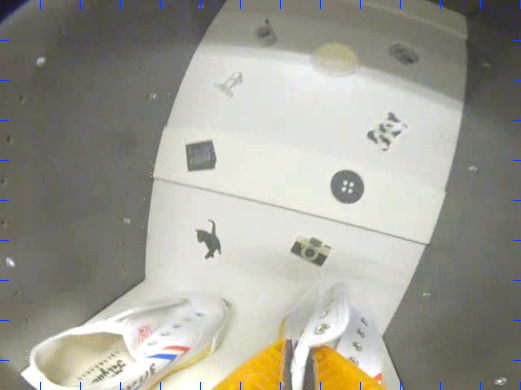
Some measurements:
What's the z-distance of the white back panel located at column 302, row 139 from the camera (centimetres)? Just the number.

28.4

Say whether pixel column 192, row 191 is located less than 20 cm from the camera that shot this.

no

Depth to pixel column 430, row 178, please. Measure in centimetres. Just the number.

26.1

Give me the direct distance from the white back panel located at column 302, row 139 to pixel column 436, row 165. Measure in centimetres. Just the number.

15.8

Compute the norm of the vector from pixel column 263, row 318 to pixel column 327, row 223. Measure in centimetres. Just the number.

15.6

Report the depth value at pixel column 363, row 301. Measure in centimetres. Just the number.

28.5

